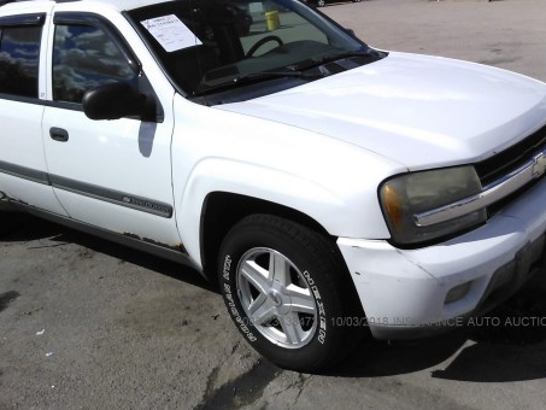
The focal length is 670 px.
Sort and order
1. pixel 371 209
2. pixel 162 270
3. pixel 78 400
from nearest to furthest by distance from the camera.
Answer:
pixel 371 209 < pixel 78 400 < pixel 162 270

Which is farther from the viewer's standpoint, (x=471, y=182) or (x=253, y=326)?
(x=253, y=326)

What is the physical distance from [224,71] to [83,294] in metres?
1.80

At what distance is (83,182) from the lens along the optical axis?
3.85 metres

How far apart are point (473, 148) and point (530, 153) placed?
52 centimetres

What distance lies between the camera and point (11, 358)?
3637 millimetres

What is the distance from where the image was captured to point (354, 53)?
160 inches

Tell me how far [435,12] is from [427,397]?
81.0 ft

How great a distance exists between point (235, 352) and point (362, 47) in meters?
2.09

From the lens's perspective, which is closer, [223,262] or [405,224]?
[405,224]

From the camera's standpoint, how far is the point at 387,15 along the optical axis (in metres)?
27.9

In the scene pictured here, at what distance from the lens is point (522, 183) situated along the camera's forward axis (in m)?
2.99

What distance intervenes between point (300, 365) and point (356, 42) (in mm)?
2200

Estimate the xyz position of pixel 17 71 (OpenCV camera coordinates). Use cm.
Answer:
(-168, -88, 426)

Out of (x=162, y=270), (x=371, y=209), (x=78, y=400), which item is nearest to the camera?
(x=371, y=209)

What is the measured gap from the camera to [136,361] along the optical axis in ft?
11.5

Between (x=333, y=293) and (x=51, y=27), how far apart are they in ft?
8.05

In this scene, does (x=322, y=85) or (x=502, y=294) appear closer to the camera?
(x=502, y=294)

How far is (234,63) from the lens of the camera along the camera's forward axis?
366 cm

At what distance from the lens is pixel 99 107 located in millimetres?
3149

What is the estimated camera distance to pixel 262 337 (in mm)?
3273

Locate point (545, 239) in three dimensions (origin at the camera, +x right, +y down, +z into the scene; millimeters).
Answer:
(1179, 147, 2971)

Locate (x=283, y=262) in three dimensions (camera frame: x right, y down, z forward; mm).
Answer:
(47, 256, 3005)
